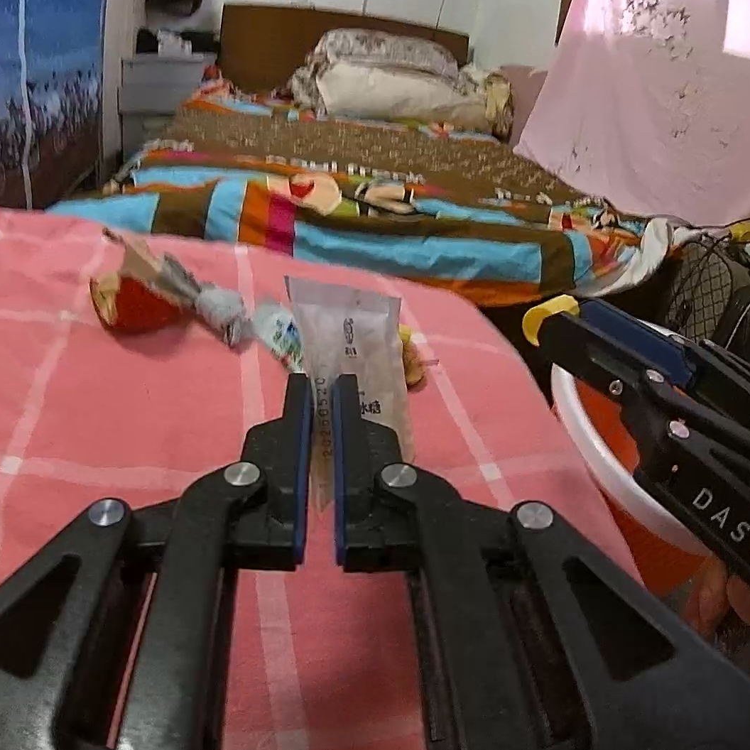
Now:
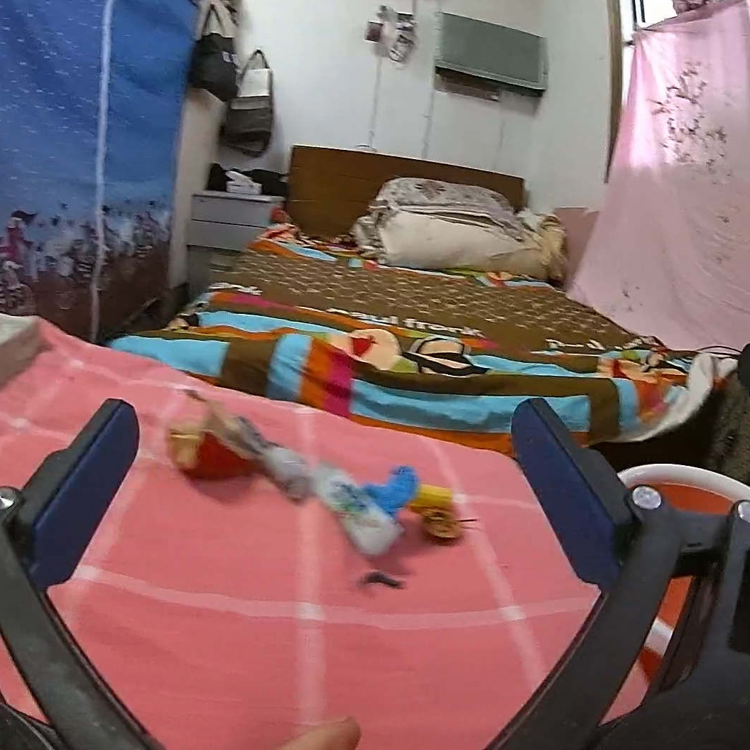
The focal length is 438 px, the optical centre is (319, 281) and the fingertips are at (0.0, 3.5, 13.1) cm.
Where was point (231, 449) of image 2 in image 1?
[159, 295]
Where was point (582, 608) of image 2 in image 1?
[563, 467]
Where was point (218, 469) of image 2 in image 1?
[146, 320]
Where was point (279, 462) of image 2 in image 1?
[214, 305]
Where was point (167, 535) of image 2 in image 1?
[92, 404]
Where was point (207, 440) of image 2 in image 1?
[130, 286]
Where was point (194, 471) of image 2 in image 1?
[120, 325]
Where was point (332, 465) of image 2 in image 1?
[275, 302]
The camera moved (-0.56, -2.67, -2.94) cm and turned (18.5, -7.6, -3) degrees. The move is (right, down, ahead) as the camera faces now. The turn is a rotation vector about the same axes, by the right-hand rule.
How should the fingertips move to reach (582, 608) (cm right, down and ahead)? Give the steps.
Same point in image 1: (563, 467)
Lens distortion: too large to triangulate
Depth: about 15.7 cm
Right of the camera: about 14.6 cm
Down from the camera: about 18.1 cm
From the fingertips = (right, down, depth) - fingertips = (14.6, 18.1, 15.7) - (0.0, 3.5, 13.1) = (14.6, 14.6, 2.6) cm
Between the fingers? no
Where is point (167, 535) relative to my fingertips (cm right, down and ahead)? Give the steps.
Same point in image 1: (92, 404)
Lens distortion: significant, but it mostly cancels in the depth
Without the rotation = (92, 404) rotated by (-18.5, 7.6, 3) degrees = (124, 551)
Parallax in x = 124 - 167 = -43 px
Pixels from centre = 124 - 319 = -195 px
Depth = (focal length * move right - pixels from centre * move ahead) / parallax = (438 * (-0.56) - (-195) * (-2.94)) / (-43) = (-245.28 - 573.3) / (-43) = -818.58 / (-43) = 19.0 cm
Right of the camera: about -7.9 cm
Down from the camera: about 13.3 cm
From the fingertips = (right, down, depth) - fingertips = (-7.9, 13.3, 19.0) - (0.0, 3.5, 13.1) = (-7.9, 9.8, 5.9) cm
Between the fingers? no
